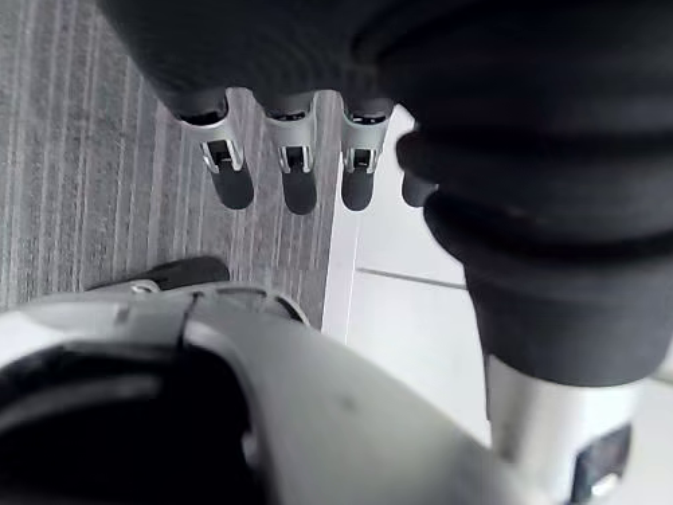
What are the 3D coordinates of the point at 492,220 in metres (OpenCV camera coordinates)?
(0.024, -0.005, 0.060)

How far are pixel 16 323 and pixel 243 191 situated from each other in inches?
3.78

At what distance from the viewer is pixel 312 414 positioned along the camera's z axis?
6.2 cm

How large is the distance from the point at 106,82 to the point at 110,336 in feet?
1.707

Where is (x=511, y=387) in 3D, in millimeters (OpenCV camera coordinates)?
(31, 24, 70)

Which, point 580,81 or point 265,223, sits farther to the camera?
point 265,223

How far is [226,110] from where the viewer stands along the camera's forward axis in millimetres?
131

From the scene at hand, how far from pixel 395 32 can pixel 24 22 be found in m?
0.574

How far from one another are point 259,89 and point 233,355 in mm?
53

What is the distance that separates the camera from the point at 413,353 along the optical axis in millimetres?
534

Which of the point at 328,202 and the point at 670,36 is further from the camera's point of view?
the point at 328,202

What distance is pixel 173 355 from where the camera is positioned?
0.077 metres

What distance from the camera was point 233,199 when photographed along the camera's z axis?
0.571 feet

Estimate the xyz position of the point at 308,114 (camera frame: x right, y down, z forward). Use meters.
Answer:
(-0.011, -0.053, 0.156)

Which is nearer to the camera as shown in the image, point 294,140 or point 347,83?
point 347,83

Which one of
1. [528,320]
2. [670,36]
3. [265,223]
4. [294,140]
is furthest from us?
[265,223]

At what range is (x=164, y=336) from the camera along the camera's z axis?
3.13 inches

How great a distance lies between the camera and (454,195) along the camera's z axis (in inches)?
2.44

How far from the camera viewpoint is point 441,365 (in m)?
0.480

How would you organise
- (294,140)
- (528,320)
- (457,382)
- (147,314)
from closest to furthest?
1. (528,320)
2. (147,314)
3. (294,140)
4. (457,382)

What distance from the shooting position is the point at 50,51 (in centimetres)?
47.2

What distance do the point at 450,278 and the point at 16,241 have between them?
19.47 inches

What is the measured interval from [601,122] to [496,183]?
1.4cm
